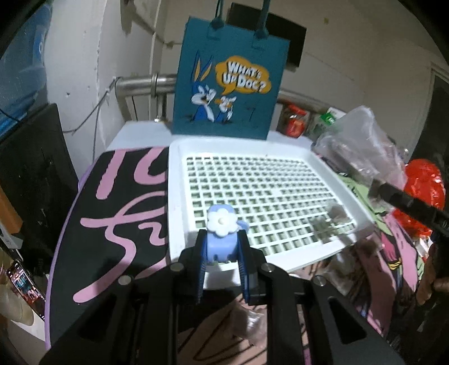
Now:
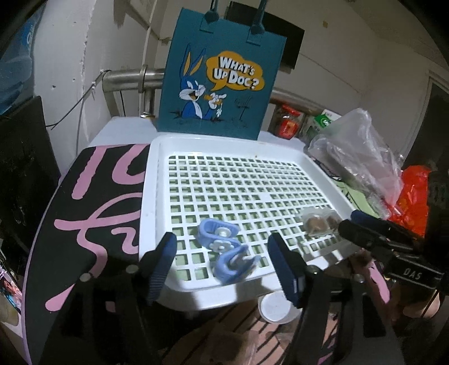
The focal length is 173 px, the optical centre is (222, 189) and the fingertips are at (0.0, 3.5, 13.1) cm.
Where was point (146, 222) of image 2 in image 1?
[174, 215]
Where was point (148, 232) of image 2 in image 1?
[175, 225]
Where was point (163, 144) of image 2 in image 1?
[181, 146]
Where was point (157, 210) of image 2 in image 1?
[182, 206]
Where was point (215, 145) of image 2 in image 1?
[228, 146]
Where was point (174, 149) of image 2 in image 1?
[191, 151]
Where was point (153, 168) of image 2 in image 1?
[175, 168]
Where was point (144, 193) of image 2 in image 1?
[169, 190]
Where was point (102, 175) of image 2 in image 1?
[124, 176]
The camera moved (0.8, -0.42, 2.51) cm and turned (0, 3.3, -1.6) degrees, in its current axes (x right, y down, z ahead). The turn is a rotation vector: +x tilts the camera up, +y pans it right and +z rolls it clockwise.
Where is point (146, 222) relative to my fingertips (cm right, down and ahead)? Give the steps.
Same point in image 1: (174, 215)
Lens distortion: too large to triangulate
Depth by eye ≈ 14.0 cm
Right of the camera ≈ -6.7 cm
Down from the camera ≈ 2.9 cm
Offset = (right, down, depth) − fingertips = (-6.7, 2.9, 14.0) − (0.0, 3.5, 13.1) = (-6.7, -0.6, 0.9) cm
If I closed now, would that point be between the fingertips? no
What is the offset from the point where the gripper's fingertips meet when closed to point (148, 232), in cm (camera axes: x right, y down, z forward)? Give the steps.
Same point in image 1: (175, 225)
Lens distortion: too large to triangulate
Depth by eye ≈ 13.4 cm
Right of the camera ≈ -6.3 cm
Down from the camera ≈ 3.6 cm
Offset = (right, down, depth) − fingertips = (-6.3, 3.6, 13.4) − (0.0, 3.5, 13.1) = (-6.3, 0.1, 0.3) cm
If I closed now, would that point be between the fingertips? no
